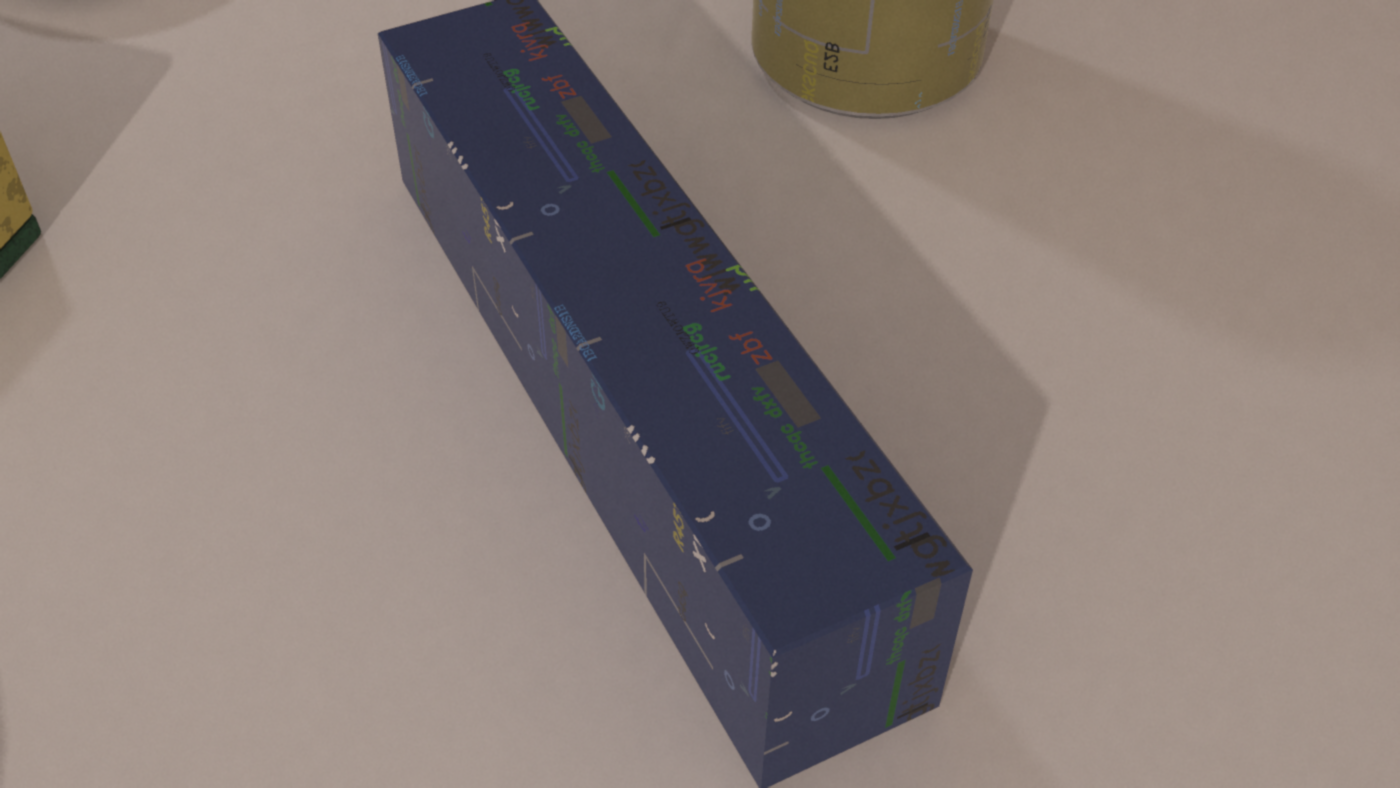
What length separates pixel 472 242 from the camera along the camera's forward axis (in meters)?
0.355

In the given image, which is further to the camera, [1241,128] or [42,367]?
[1241,128]

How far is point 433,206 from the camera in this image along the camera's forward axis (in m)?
0.381

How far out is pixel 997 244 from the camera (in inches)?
15.49

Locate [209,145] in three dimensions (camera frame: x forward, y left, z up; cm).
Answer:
(41.5, 13.1, 6.7)

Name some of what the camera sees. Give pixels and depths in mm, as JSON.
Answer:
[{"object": "box", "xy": [676, 395], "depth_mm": 294}]

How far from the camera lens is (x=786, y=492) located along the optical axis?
27.9cm

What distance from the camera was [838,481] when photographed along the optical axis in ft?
0.920

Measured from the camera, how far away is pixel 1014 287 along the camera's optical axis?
383 mm

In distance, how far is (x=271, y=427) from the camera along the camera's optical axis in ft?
1.148

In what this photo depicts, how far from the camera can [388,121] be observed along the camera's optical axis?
1.388 ft

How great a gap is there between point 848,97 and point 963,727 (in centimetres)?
18.6

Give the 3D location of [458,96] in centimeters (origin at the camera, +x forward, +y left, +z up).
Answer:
(35.4, 5.5, 6.8)

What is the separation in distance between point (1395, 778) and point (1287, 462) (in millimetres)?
78

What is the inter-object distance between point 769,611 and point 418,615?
0.089m

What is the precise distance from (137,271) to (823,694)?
0.692ft

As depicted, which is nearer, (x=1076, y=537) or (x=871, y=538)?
(x=871, y=538)
